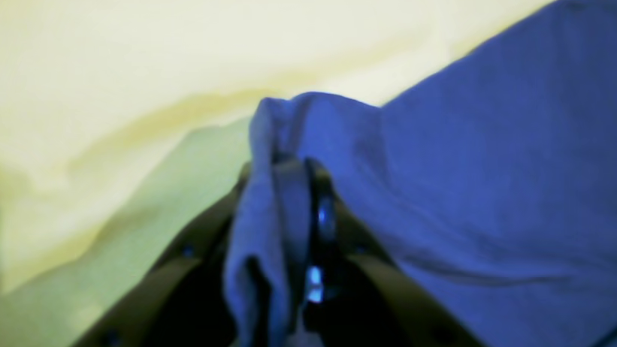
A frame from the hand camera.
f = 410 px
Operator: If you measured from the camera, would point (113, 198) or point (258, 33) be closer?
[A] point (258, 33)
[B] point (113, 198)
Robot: B
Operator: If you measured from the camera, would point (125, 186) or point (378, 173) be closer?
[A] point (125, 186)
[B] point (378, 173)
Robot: A
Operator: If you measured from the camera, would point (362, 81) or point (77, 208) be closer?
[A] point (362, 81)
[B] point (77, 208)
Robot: B
